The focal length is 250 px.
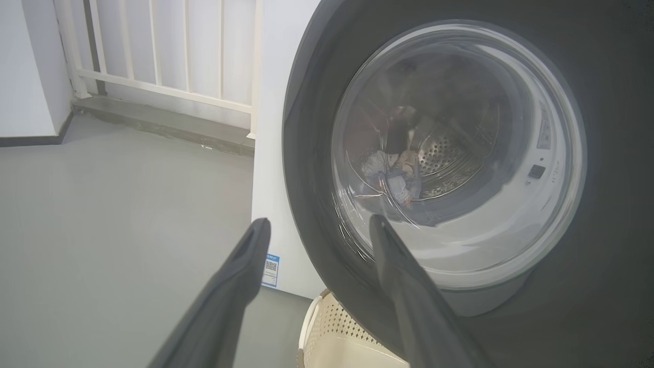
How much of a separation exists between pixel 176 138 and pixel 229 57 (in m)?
0.559

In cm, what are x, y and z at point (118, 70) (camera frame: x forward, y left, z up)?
(126.4, 110.2, 57.0)

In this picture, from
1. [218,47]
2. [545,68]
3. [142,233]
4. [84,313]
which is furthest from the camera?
[218,47]

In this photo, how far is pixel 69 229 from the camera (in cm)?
71.8

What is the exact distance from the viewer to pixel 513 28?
12.26 inches

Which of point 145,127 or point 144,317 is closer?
point 144,317

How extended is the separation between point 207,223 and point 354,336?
1.926 ft

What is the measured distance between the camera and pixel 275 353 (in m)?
0.514

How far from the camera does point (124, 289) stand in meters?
0.586

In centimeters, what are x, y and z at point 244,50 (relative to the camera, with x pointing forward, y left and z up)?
(111.2, 37.3, 57.5)

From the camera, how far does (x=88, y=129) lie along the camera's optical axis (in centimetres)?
132.8

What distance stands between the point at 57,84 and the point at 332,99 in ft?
5.081

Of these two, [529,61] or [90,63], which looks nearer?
[529,61]

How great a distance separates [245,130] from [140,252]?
0.835m

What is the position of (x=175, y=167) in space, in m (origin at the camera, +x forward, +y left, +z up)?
(1.134, 0.699, 0.045)

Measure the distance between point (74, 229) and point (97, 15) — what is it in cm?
108.9

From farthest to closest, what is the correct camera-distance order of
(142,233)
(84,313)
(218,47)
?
(218,47) > (142,233) > (84,313)

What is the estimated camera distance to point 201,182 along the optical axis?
1.055 meters

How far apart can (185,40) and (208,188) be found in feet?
2.310

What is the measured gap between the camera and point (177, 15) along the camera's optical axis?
1072 mm

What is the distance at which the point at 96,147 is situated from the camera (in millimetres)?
1181

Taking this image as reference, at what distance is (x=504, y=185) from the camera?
0.438 m

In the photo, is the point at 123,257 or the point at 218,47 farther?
the point at 218,47
